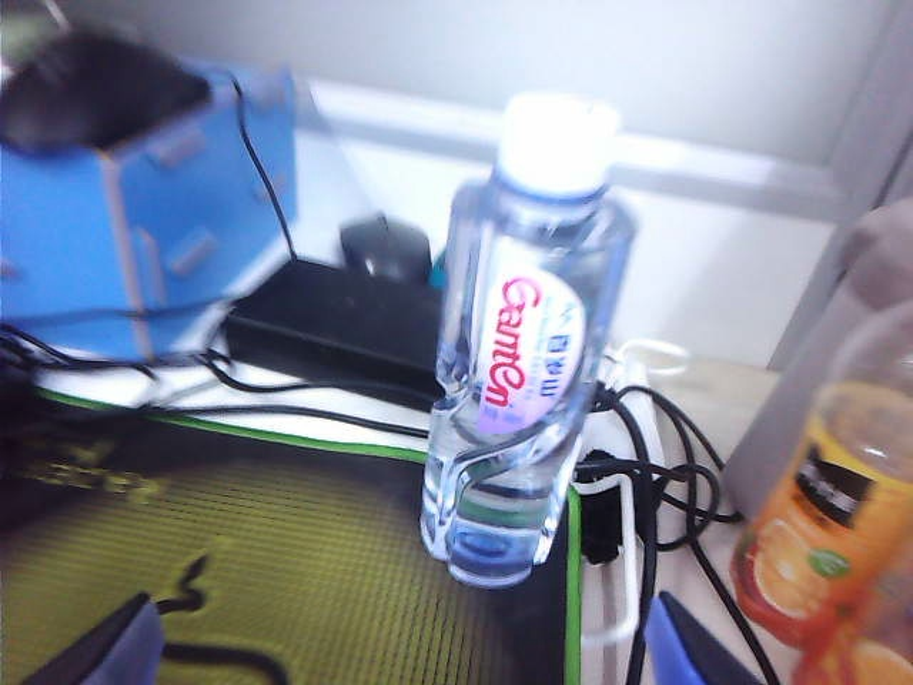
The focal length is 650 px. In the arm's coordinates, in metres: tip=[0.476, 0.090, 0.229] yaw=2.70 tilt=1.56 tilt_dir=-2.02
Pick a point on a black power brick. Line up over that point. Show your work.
Black power brick: at (335, 321)
Going straight down, the gripper lands: below the image
Offset right in the image ≈ -0.055 m
Offset up in the image ≈ 0.244 m
Image right, in the arm's axes = (cos(yaw), sin(yaw)) = (cos(2.70), sin(2.70)) = (-0.904, 0.427)
Image up, in the arm's axes = (-sin(yaw), cos(yaw)) = (-0.427, -0.904)
Move = offset right × image right + offset up × image up = -0.055 × (-0.904, 0.427) + 0.244 × (-0.427, -0.904) = (-0.054, -0.244) m
Goal = tip + move = (0.476, 0.090) + (-0.054, -0.244) = (0.422, -0.154) m
Distance to move = √((-0.054)² + (-0.244)²) = 0.250 m
Lined up to begin with (within 0.02 m)? 0.250 ≥ 0.02, so no
